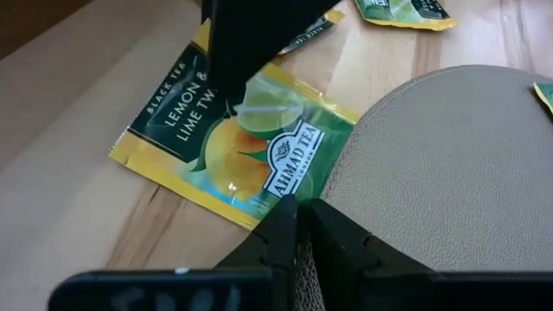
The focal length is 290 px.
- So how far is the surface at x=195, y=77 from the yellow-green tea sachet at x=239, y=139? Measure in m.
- Close to 0.031m.
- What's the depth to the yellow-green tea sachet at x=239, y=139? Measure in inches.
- It's roughly 4.0in from the lens.
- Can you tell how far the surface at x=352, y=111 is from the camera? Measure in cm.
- 12.0cm.
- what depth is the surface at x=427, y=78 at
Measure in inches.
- Depth: 5.5in.
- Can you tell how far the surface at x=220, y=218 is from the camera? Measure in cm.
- I'd say 8.4cm.
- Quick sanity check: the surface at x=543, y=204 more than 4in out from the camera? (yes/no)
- yes
